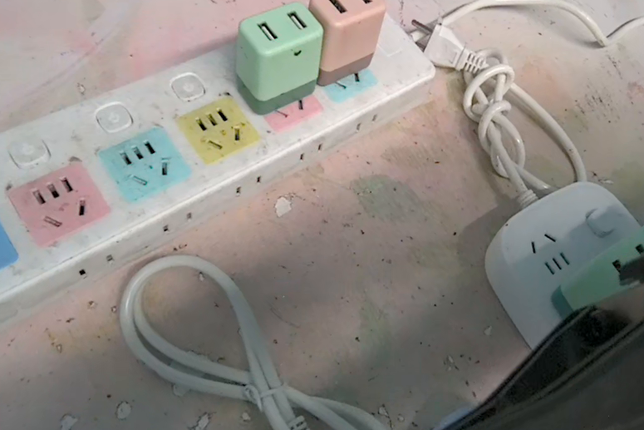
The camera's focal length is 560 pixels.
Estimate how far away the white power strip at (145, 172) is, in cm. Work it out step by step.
Real span ≈ 8.1 cm
Endpoints: (113, 90), (171, 238)
Span in the image = √((171 - 113)² + (238 - 90)²) = 159 px
Distance from the camera = focal length · real span / span in the image = 560 · 8.1 / 159 = 28.5 cm
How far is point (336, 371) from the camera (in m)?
0.292
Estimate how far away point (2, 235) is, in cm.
25.3
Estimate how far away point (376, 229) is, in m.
0.336
